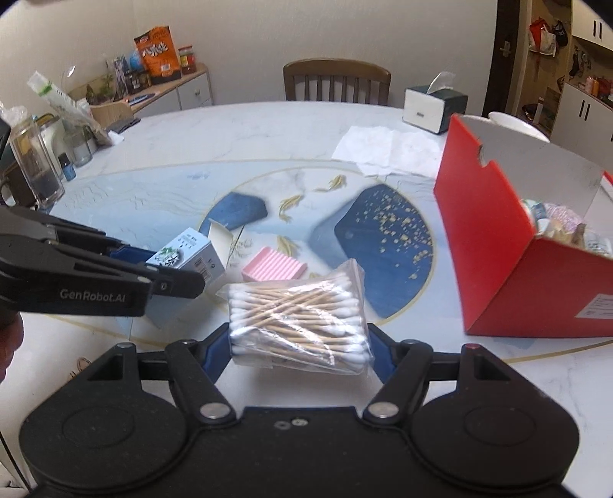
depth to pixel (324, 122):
0.491m
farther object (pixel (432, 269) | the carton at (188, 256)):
pixel (432, 269)
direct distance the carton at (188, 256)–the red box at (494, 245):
0.217m
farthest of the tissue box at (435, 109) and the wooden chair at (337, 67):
the wooden chair
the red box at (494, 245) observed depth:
0.167m
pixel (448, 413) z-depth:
0.051m
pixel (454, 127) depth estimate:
0.248m
